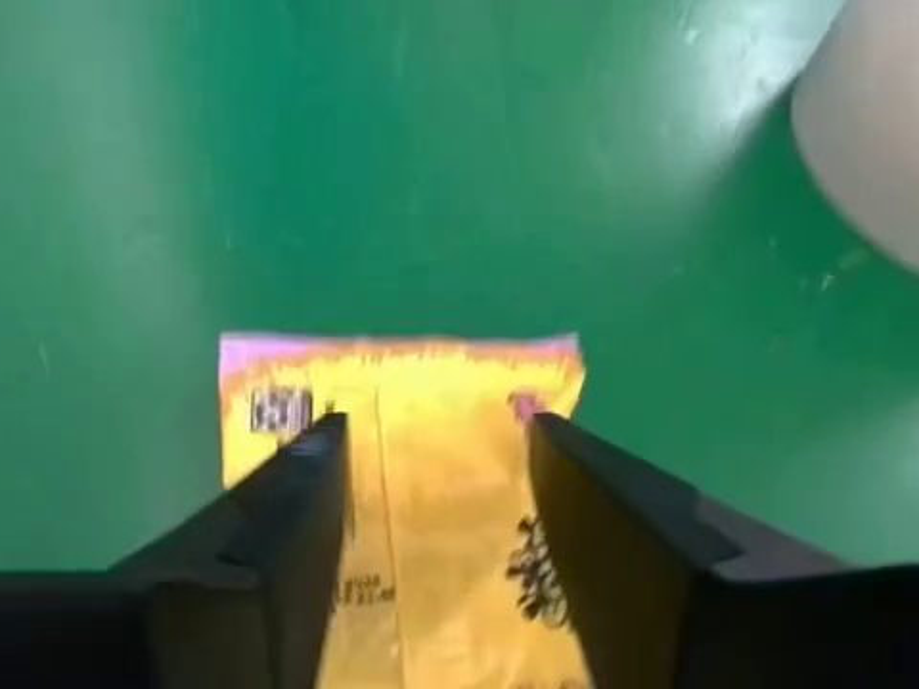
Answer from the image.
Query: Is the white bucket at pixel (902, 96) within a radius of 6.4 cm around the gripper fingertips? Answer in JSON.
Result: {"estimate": false}
